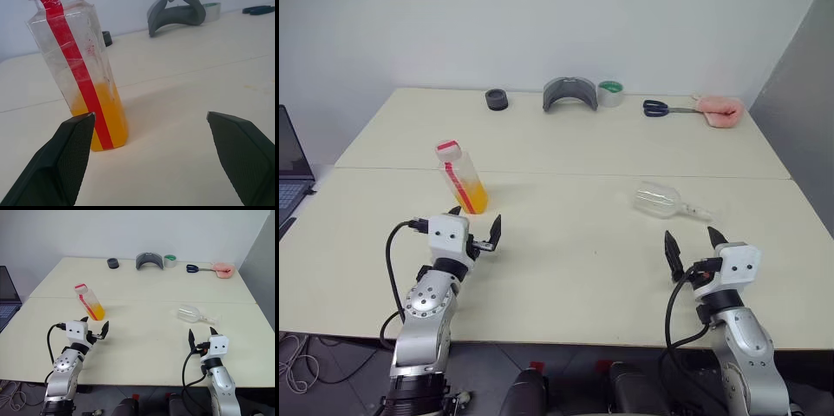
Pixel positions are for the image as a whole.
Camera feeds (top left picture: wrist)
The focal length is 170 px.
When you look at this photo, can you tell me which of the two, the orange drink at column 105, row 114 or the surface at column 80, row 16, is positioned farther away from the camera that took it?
The orange drink at column 105, row 114.
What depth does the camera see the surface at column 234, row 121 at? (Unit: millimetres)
77 millimetres.
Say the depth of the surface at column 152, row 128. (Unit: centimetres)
20.1 centimetres.
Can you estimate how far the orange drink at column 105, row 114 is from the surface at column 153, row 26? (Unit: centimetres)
41.1 centimetres.
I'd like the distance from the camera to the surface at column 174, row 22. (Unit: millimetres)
537 millimetres.
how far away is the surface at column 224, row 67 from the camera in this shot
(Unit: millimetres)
291 millimetres.
